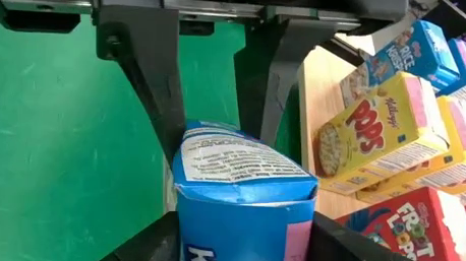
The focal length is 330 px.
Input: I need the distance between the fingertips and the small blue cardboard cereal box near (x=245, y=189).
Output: 29 mm
